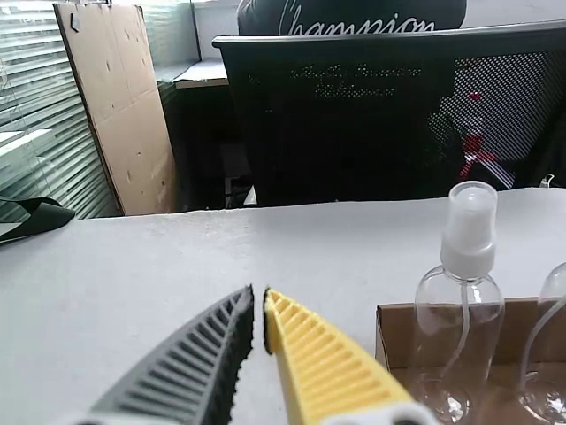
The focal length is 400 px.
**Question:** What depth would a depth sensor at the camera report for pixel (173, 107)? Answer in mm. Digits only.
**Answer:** 1989

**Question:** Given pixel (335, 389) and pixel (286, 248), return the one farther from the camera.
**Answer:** pixel (286, 248)

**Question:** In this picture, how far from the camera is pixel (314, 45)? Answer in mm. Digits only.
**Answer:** 550

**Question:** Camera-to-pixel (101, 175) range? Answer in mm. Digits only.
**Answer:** 1372

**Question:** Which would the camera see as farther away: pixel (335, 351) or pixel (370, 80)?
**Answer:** pixel (370, 80)

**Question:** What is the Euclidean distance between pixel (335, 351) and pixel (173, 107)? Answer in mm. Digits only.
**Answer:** 2043

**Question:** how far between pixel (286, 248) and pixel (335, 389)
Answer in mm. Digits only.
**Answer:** 385

